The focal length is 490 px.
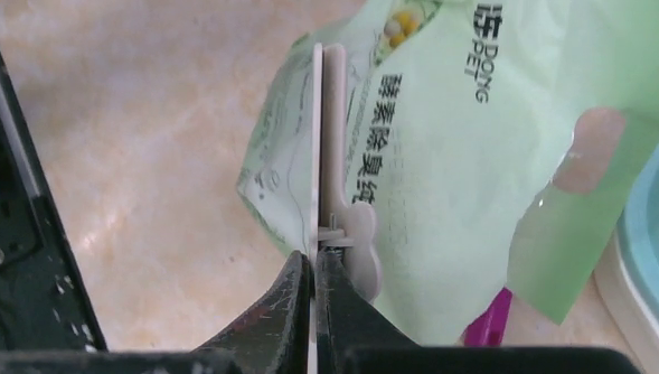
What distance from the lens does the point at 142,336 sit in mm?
386

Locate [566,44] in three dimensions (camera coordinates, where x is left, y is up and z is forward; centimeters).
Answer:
(-10.6, 6.4, 21.6)

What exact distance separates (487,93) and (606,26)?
0.055m

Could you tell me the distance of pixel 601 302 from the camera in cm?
38.3

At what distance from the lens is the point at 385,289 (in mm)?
212

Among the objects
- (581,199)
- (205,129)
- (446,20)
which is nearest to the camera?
(446,20)

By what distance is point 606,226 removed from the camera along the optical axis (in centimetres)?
26.8

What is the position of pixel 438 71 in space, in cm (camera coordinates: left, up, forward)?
(-5.1, 5.4, 22.8)

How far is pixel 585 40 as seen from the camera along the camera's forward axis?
8.30 inches

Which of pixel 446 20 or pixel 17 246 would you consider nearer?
pixel 446 20

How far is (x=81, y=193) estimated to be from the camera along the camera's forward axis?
42.4cm

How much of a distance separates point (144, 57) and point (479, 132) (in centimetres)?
35.9

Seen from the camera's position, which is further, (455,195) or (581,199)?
(581,199)

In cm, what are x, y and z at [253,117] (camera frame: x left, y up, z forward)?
(6.9, 6.3, 44.0)

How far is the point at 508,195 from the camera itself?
0.689ft

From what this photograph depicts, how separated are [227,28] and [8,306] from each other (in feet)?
1.016

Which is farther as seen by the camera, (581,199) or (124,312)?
(124,312)

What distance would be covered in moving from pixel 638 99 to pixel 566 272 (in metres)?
0.133

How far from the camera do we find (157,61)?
1.512 ft

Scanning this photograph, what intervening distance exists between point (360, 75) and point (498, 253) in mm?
136

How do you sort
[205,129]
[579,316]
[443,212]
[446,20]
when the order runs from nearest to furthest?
[443,212], [446,20], [579,316], [205,129]

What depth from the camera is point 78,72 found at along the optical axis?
460mm

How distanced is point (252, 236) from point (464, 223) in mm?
240
